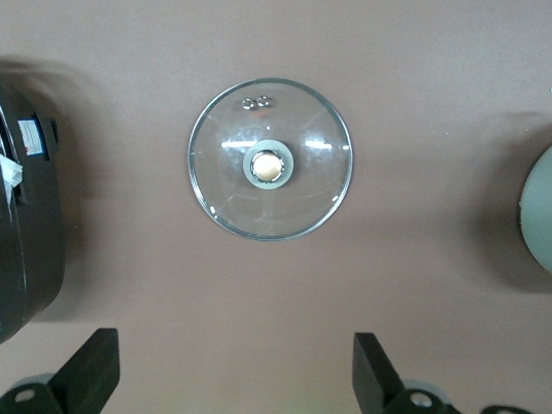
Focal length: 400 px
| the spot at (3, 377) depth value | 67.6 cm |
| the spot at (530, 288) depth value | 62.7 cm |
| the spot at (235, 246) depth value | 61.9 cm |
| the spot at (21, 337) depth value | 65.9 cm |
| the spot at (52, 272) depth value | 55.0 cm |
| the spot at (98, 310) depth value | 64.6 cm |
